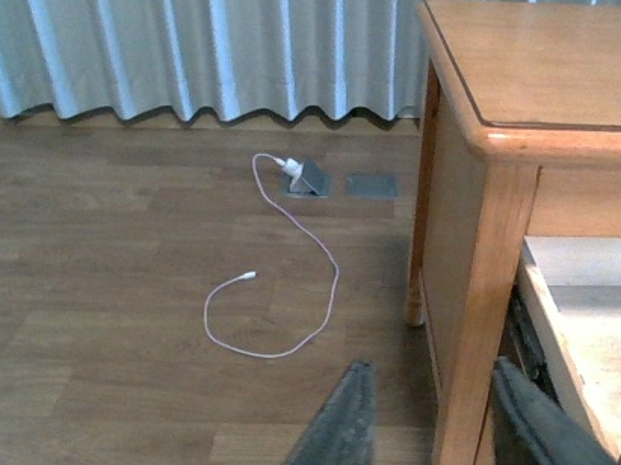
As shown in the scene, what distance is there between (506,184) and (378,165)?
3.796ft

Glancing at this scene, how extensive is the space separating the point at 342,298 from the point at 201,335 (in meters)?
0.256

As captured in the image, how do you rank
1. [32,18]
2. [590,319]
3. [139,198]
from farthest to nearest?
[32,18] > [139,198] > [590,319]

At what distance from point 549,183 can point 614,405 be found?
18.3 cm

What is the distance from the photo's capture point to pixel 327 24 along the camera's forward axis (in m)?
1.643

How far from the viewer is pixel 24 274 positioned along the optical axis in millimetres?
1191

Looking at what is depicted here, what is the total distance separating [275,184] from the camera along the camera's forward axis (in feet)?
4.897

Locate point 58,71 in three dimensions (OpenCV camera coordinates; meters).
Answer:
(-0.681, -0.435, 1.720)

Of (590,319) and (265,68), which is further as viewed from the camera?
(265,68)

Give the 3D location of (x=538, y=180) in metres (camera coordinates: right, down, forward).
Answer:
(0.165, -0.038, 0.426)

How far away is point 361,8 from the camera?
5.325 feet

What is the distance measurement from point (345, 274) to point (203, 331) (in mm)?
293

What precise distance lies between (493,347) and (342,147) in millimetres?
1212

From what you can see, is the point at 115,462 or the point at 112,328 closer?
the point at 115,462

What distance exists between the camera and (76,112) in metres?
1.814

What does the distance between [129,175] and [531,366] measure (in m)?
1.288

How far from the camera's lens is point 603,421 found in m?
0.344

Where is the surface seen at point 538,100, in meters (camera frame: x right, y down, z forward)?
(0.171, -0.099, 0.442)

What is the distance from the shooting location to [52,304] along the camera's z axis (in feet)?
3.625

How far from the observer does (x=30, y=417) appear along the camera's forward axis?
2.888 ft

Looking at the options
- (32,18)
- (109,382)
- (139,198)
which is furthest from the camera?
(32,18)

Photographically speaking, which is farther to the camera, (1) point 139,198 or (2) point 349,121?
(2) point 349,121

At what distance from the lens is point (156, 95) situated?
5.842 feet
